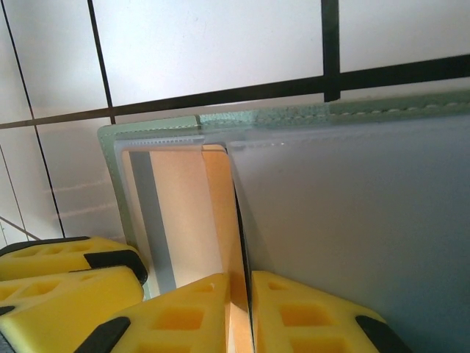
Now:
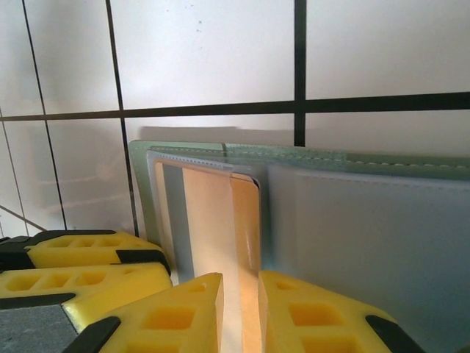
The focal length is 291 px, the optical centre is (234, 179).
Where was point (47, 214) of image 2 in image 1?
[46, 225]
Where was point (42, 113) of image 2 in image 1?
[31, 118]
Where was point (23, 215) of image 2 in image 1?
[24, 227]
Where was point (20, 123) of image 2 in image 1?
[11, 130]
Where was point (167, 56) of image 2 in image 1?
[157, 37]
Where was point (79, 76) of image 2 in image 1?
[63, 71]
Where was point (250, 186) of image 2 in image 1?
moved
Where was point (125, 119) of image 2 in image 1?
[116, 117]
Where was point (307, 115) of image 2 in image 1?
[342, 93]
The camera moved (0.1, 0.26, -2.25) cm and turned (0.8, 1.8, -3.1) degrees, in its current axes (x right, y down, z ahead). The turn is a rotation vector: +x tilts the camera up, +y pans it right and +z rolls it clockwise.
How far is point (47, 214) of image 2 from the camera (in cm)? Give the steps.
Match in image 1: (46, 225)
Lens distortion: small
With the camera's turn undone = (46, 225) rotated by (-0.8, -1.8, 3.1) degrees = (30, 219)
Parallax in x = 30 - 47 = -17 px
Pixels from centre = 30 - 234 = -204 px
Depth = (focal length * move right - pixels from centre * move ahead) / parallax = (291 * 0.1 - (-204) * (-2.25)) / (-17) = (29.1 - 459) / (-17) = -429.9 / (-17) = 25.3 cm
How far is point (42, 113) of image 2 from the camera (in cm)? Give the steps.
Match in image 1: (31, 118)
Lens distortion: small
With the camera's turn undone = (31, 118) rotated by (-0.8, -1.8, 3.1) degrees = (21, 110)
Parallax in x = 21 - 42 = -21 px
Pixels from centre = 21 - 234 = -213 px
Depth = (focal length * move right - pixels from centre * move ahead) / parallax = (291 * 0.1 - (-213) * (-2.25)) / (-21) = (29.1 - 479.25) / (-21) = -450.15 / (-21) = 21.4 cm
